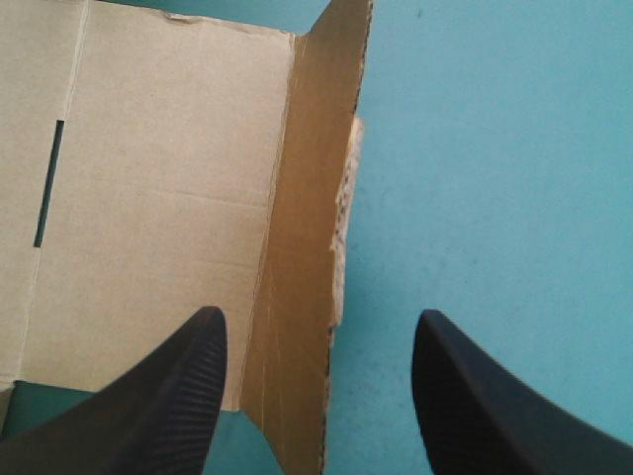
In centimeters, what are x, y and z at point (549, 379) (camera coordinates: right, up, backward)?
(11.2, -7.9, -23.6)

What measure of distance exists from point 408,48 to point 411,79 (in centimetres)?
1.6

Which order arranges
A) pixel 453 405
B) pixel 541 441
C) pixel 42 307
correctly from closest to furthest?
pixel 541 441 → pixel 453 405 → pixel 42 307

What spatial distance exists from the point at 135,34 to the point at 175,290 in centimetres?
13.1

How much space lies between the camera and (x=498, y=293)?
0.240m

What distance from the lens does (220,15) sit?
25.3 centimetres

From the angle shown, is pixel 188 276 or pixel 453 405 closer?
pixel 453 405

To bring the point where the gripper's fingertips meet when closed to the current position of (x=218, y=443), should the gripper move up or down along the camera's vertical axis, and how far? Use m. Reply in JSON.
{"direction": "down", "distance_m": 0.074}

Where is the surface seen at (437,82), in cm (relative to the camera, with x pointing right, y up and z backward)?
(6.3, 6.8, -25.2)

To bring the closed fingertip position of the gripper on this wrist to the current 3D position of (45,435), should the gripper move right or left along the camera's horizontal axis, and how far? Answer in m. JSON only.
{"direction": "left", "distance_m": 0.038}

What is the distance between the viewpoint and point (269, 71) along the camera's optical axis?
24.9cm

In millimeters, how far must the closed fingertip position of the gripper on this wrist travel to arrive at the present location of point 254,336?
111

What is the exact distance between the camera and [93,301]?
23.4 centimetres

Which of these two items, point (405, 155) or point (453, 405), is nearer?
point (453, 405)

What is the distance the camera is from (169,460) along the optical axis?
81mm

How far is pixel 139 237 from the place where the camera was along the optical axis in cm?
23.8

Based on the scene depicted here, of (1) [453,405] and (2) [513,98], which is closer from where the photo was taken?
(1) [453,405]

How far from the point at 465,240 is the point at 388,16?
122 mm

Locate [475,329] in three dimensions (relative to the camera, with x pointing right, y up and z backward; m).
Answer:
(0.077, -0.056, -0.238)

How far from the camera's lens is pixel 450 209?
0.245m

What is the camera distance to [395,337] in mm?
237

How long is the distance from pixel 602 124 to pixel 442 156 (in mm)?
84

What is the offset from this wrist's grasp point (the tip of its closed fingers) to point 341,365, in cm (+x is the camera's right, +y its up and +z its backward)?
(1.1, -4.0, -11.3)

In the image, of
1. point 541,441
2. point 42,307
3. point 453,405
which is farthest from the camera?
point 42,307

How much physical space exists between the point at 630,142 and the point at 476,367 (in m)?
0.216

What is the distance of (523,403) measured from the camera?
8.0 centimetres

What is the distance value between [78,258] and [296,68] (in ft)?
0.456
